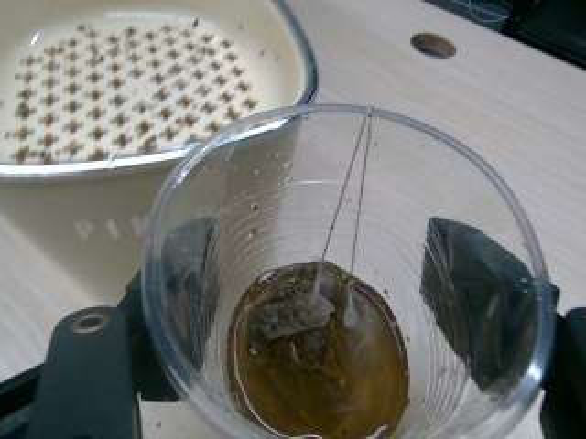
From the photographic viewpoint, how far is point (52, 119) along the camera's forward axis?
164 mm

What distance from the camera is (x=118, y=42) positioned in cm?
19.7

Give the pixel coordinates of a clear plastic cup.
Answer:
(345, 275)

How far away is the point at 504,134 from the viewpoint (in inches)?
13.83

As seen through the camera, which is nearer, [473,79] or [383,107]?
[383,107]

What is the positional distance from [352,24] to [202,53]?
0.292 meters

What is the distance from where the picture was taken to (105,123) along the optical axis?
163mm

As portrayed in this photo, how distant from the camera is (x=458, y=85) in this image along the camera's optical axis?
388mm

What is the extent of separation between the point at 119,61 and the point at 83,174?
0.320 feet

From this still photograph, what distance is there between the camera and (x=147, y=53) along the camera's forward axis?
19.4 cm

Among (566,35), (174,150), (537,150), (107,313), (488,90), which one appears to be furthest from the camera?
(566,35)

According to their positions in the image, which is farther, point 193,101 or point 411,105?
point 411,105

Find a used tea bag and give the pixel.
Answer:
(301,321)

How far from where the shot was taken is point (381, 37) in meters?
0.425

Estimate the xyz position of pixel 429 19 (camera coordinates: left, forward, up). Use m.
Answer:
(-0.157, 0.461, 0.232)

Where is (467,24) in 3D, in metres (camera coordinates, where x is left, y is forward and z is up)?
(-0.203, 0.462, 0.226)

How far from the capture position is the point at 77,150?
0.508 feet

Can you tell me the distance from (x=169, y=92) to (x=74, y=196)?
0.247 ft

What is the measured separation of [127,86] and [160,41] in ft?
0.132
